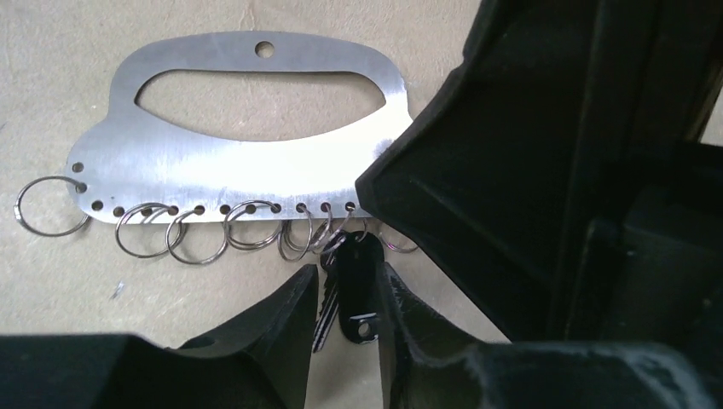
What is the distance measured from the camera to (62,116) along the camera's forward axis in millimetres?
145

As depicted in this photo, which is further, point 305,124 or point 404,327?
point 305,124

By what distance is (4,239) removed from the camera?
5.44 inches

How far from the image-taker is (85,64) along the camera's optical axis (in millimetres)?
148

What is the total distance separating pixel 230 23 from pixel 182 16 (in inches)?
0.79

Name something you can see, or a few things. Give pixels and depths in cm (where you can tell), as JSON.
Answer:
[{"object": "silver key", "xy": [326, 319], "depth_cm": 15.6}, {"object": "black-headed key", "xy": [358, 273], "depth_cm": 16.0}, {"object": "keyring", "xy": [213, 170]}]

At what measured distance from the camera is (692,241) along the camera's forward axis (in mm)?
38

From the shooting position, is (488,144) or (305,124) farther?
(305,124)

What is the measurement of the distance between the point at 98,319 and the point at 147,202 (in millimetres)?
49

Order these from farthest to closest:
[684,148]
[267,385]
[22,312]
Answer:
[22,312] > [267,385] > [684,148]

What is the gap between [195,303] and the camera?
0.487ft

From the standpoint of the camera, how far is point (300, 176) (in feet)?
0.525

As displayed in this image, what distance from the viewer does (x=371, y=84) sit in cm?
17.0

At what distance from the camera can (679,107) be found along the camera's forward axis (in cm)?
3.7

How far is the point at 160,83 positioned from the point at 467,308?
0.167 metres

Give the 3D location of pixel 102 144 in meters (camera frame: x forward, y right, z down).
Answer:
(0.147, -0.107, -0.026)

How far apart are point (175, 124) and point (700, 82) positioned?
164 mm

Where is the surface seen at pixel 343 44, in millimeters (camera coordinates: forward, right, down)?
(169, -11, -75)
